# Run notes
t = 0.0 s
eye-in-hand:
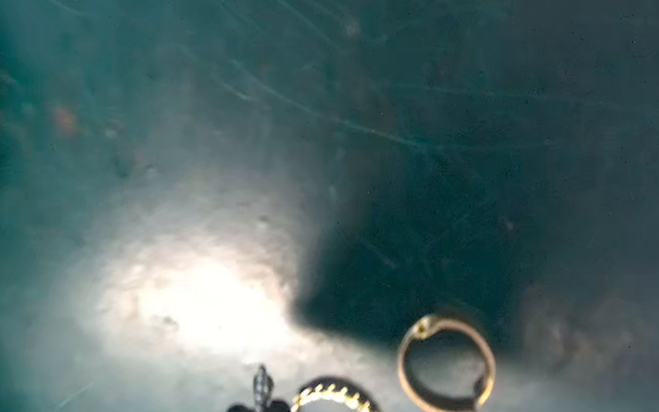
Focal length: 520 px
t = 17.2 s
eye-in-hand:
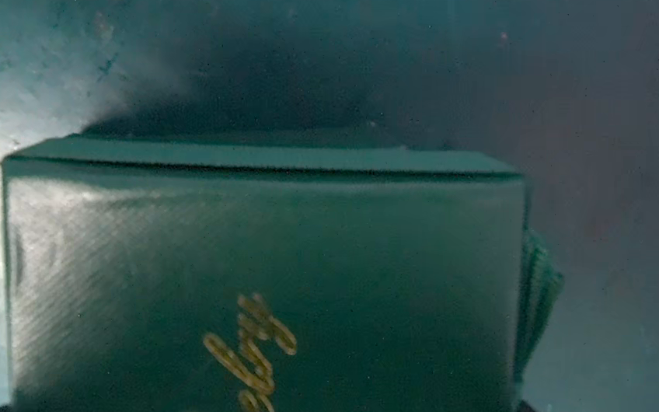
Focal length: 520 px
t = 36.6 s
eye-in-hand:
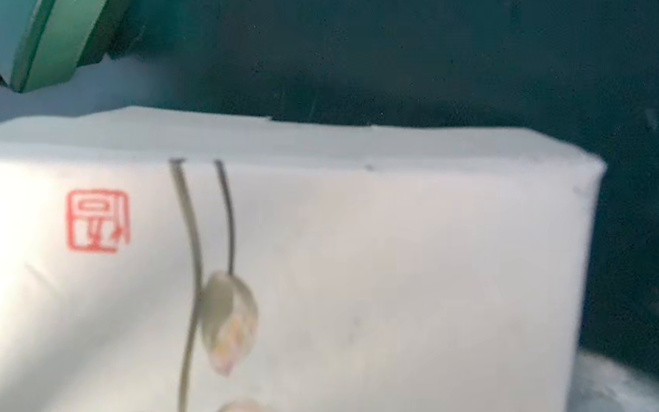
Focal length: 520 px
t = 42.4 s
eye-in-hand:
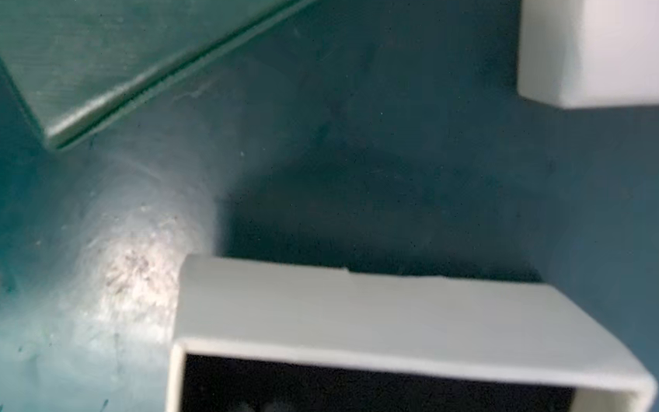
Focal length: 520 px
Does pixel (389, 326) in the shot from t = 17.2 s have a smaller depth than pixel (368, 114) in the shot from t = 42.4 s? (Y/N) Y
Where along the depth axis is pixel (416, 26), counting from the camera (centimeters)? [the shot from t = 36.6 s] 11.4
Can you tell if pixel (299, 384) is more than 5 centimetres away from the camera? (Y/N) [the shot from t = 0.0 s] Y
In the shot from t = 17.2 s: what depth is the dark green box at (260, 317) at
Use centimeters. 8.5
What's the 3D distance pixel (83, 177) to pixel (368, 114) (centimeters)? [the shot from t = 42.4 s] 7.0
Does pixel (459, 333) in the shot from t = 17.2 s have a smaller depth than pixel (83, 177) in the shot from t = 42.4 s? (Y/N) Y
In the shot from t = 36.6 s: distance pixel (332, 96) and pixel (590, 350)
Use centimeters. 7.4
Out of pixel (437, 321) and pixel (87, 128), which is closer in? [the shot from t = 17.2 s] pixel (437, 321)
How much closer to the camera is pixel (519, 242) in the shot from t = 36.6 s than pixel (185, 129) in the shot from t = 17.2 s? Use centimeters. 6.5
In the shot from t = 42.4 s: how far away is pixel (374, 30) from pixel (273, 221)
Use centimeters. 4.7
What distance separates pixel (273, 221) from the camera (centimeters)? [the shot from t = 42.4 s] 12.6
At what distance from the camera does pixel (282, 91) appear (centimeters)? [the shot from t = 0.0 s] 10.2
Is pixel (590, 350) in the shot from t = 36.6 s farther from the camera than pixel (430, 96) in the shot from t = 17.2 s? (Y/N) N
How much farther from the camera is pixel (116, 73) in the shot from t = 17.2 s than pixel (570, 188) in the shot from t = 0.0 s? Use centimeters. 2.9
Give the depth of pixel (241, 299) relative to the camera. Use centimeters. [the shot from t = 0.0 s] 11.7
